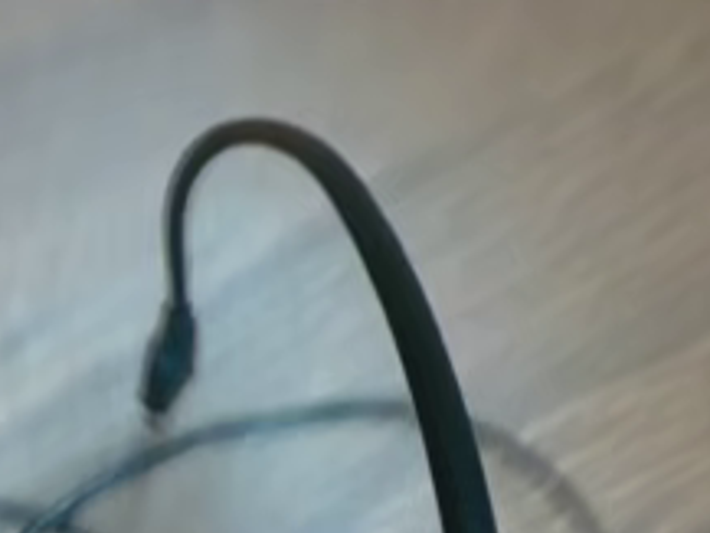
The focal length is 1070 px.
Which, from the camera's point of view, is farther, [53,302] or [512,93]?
[512,93]

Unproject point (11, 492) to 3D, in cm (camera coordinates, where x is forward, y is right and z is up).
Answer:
(36.2, -11.1, -7.5)

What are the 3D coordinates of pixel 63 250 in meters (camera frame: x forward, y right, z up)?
(0.377, -0.096, 0.004)

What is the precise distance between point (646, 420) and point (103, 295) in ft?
0.666

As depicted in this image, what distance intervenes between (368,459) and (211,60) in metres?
0.151

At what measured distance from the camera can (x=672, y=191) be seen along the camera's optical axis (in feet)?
1.358

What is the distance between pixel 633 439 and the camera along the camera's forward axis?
395 mm

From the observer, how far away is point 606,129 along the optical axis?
16.30 inches

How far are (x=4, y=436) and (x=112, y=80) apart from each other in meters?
0.126

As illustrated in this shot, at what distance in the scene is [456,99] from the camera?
406 millimetres

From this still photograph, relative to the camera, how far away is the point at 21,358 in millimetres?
369

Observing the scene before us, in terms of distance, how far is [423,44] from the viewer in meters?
0.408

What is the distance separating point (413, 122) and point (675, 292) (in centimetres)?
12.1

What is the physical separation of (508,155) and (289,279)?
96mm

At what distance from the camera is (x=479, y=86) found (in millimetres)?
409

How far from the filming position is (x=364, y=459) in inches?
14.95

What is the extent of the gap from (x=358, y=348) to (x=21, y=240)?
11.8 cm

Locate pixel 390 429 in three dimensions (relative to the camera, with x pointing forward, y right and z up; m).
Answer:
(0.383, 0.014, -0.059)

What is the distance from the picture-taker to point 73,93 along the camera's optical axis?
0.386m
